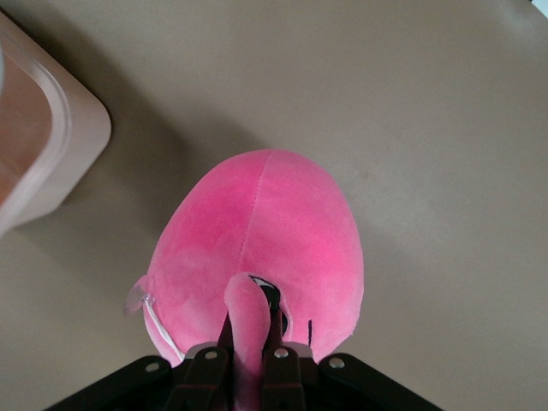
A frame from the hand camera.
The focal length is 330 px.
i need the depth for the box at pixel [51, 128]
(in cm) 31.3 centimeters or so.
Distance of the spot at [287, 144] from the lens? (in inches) The camera is 17.5 inches from the spot at [287, 144].
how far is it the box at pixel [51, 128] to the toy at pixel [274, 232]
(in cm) Approximately 26.2 centimeters.
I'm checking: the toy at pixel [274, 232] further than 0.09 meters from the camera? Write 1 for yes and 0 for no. 1
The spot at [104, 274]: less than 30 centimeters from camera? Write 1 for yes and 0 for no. 0
